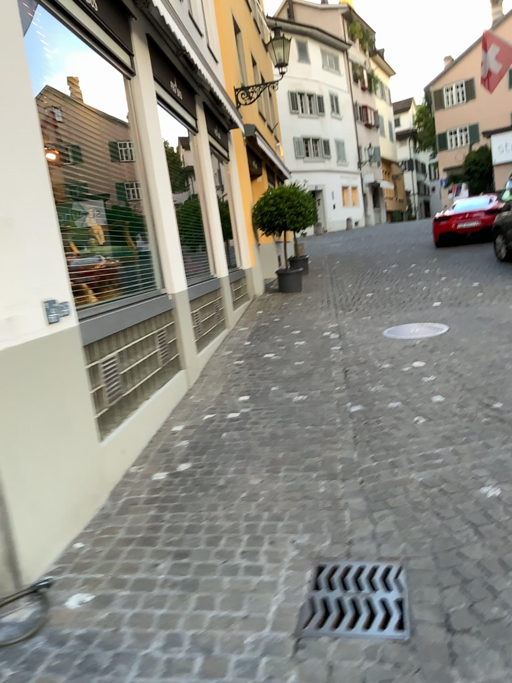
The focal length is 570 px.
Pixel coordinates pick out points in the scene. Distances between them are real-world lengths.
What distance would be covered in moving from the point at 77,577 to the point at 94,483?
2.44 feet

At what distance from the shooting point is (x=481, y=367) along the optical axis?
484 cm

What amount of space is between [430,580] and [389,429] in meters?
1.66

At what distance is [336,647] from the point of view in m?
1.97

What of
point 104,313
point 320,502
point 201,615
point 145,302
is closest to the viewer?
point 201,615

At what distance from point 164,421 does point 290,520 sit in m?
1.95

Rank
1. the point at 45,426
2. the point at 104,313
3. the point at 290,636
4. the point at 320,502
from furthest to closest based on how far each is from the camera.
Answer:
the point at 104,313 → the point at 320,502 → the point at 45,426 → the point at 290,636

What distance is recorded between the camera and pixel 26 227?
2.74 metres

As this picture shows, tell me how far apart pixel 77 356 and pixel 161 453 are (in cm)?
110

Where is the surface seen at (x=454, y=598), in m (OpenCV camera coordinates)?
(0.73, 0.95, 2.13)

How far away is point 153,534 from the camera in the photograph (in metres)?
2.80

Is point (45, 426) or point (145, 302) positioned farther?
point (145, 302)

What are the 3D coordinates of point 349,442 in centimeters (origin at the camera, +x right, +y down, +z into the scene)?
(61, 66, 375)

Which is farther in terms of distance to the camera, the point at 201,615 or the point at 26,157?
the point at 26,157

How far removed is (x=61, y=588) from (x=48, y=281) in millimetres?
1459

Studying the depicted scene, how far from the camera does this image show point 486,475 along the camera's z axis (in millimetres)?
3052

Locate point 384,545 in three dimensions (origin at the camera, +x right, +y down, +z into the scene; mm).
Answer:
(571, 905, 2555)

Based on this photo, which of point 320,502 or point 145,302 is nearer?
point 320,502

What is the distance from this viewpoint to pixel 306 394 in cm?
482

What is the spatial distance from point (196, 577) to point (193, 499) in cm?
76

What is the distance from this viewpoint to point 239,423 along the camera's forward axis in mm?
4310

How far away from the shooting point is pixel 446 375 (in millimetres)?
4783

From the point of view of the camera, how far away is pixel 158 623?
2144 millimetres
